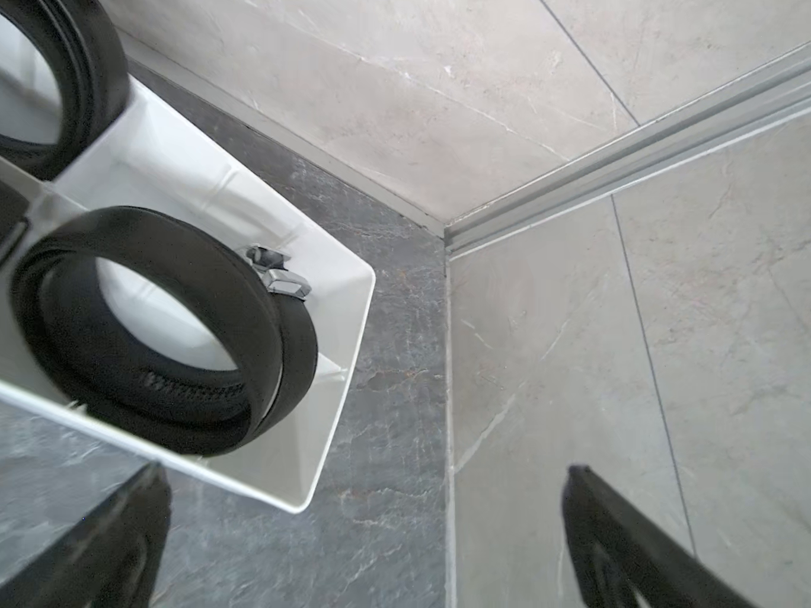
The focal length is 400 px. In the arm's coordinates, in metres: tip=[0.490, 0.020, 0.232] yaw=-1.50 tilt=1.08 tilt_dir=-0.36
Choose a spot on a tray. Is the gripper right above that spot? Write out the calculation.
Tray: at (337, 367)
Where the gripper would land: (164, 473)
Error right in the picture ≈ 0.076 m
Error up in the picture ≈ 0.059 m
Picture right, in the arm's axes = (cos(yaw), sin(yaw)) = (cos(-1.50), sin(-1.50)) = (0.071, -0.997)
Picture up, in the arm's axes = (-sin(yaw), cos(yaw)) = (0.997, 0.071)
Move = error right * picture right + error up * picture up = 0.076 * (0.071, -0.997) + 0.059 * (0.997, 0.071) = (0.064, -0.072) m
New position = tip + move = (0.490, 0.020) + (0.064, -0.072) = (0.554, -0.052) m
Length of the move = sqrt(0.064^2 + (-0.072)^2) = 0.096 m
Lined up (within 0.02 m)? 0.096 >= 0.02, so no
